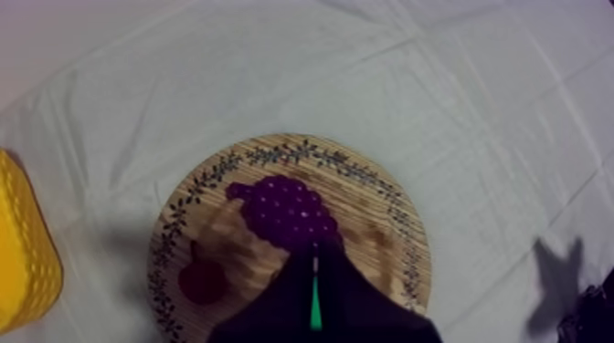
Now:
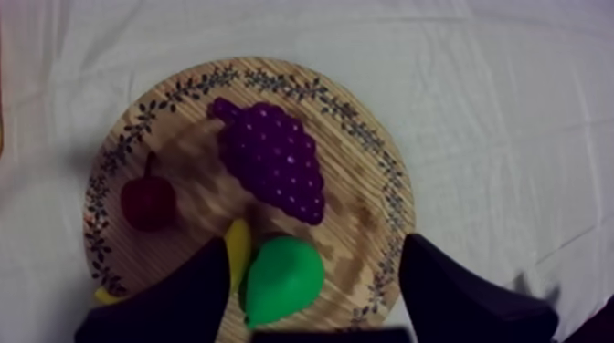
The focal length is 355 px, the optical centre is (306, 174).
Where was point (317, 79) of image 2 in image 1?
[306, 140]
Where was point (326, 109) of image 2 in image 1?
[321, 163]
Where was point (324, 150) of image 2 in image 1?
[330, 195]
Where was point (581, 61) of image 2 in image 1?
[536, 26]
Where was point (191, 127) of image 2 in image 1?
[217, 211]
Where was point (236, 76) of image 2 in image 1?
[239, 159]
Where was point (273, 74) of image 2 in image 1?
[269, 148]
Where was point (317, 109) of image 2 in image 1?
[313, 165]
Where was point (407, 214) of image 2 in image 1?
[415, 225]
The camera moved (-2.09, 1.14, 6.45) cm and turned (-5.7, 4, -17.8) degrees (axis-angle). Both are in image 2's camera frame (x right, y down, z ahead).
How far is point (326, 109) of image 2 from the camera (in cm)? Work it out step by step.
In image 1: (321, 163)
Lens distortion: small
Corrected for the turn = (321, 163) rotated by (5.7, -4, 17.8) degrees = (305, 129)
Shift in x = 305 - 326 = -21 px
Pixels from centre = 305 - 306 = -1 px
Depth = (focal length · move right - pixels from centre · move ahead) / shift = (355 · (-2.09) - (-1) · 6.45) / (-21) = (-741.95 - (-6.45)) / (-21) = -735.5 / (-21) = 35.0 cm
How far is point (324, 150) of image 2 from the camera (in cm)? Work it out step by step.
In image 1: (330, 195)
Lens distortion: small
Corrected for the turn = (330, 195) rotated by (5.7, -4, 17.8) degrees = (303, 163)
Shift in x = 303 - 324 = -21 px
Pixels from centre = 303 - 306 = -3 px
Depth = (focal length · move right - pixels from centre · move ahead) / shift = (355 · (-2.09) - (-3) · 6.45) / (-21) = (-741.95 - (-19.35)) / (-21) = -722.6 / (-21) = 34.4 cm
